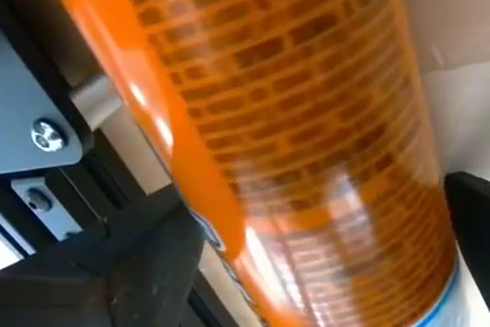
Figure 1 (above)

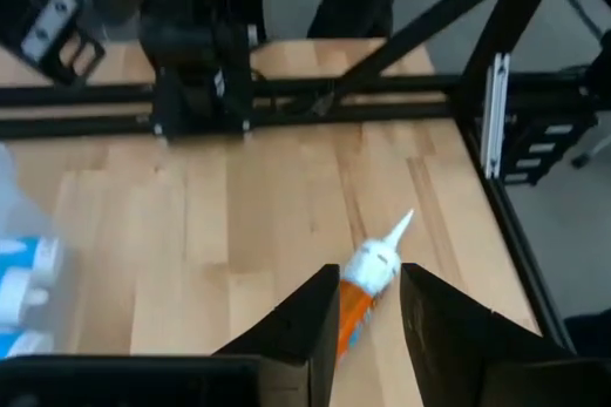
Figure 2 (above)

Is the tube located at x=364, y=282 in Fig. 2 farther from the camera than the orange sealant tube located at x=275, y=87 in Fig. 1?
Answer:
Yes.
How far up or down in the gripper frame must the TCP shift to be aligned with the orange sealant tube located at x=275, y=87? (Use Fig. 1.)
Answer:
0.038 m up.
